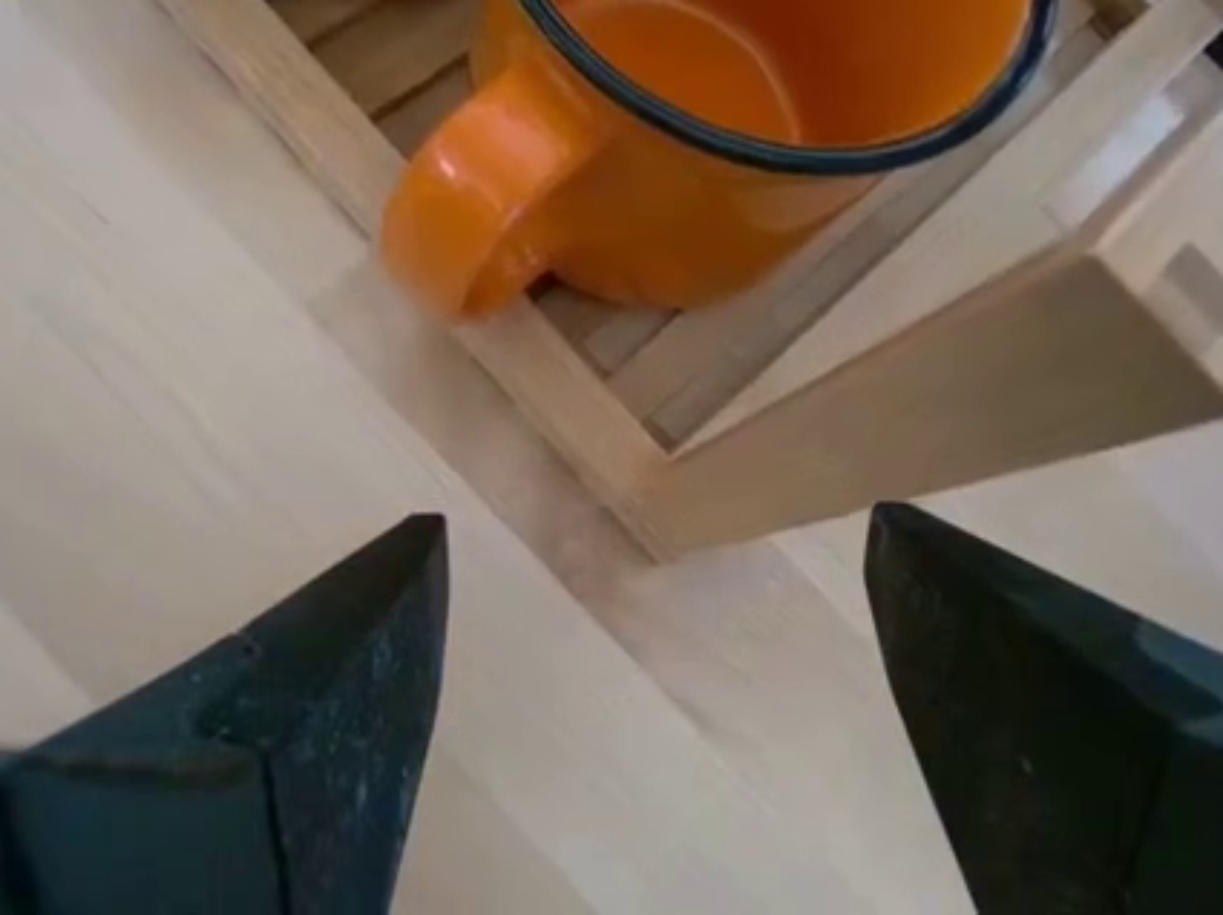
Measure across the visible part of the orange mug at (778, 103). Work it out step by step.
Physical size ≈ 9.6 cm
Opposite edges: (461, 103), (1008, 103)
Size in the image = 1008 − 461 = 547 px
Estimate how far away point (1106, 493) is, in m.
0.27
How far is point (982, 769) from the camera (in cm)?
8.2
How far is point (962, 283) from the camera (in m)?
0.24
